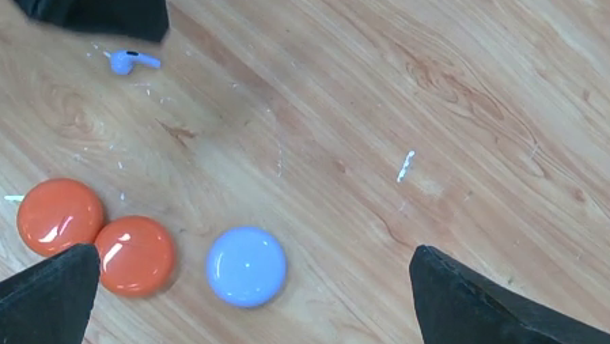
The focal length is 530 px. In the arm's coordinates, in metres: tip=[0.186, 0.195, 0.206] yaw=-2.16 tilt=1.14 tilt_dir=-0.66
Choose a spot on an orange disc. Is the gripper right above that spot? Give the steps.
Orange disc: at (60, 214)
Going straight down, the gripper lands at: (221, 302)
Offset right in the picture ≈ -0.097 m
Offset up in the picture ≈ 0.050 m
Picture right, in the arm's axes = (cos(yaw), sin(yaw)) = (cos(-2.16), sin(-2.16)) = (-0.556, -0.831)
Picture up, in the arm's axes = (-sin(yaw), cos(yaw)) = (0.831, -0.556)
Move = offset right × picture right + offset up × picture up = -0.097 × (-0.556, -0.831) + 0.050 × (0.831, -0.556) = (0.095, 0.053) m
Goal = tip + move = (0.186, 0.195) + (0.095, 0.053) = (0.281, 0.248) m
Distance to move = √(0.095² + 0.053²) = 0.109 m
Lined up (within 0.02 m)? 0.109 ≥ 0.02, so no
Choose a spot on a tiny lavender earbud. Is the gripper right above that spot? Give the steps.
Tiny lavender earbud: at (124, 59)
Going straight down, the gripper lands at: (221, 302)
Offset right in the picture ≈ -0.069 m
Offset up in the picture ≈ 0.157 m
Picture right, in the arm's axes = (cos(yaw), sin(yaw)) = (cos(-2.16), sin(-2.16)) = (-0.556, -0.831)
Picture up, in the arm's axes = (-sin(yaw), cos(yaw)) = (0.831, -0.556)
Move = offset right × picture right + offset up × picture up = -0.069 × (-0.556, -0.831) + 0.157 × (0.831, -0.556) = (0.169, -0.030) m
Goal = tip + move = (0.186, 0.195) + (0.169, -0.030) = (0.355, 0.165) m
Distance to move = √(0.169² + (-0.030)²) = 0.172 m
Lined up (within 0.02 m)? 0.172 ≥ 0.02, so no
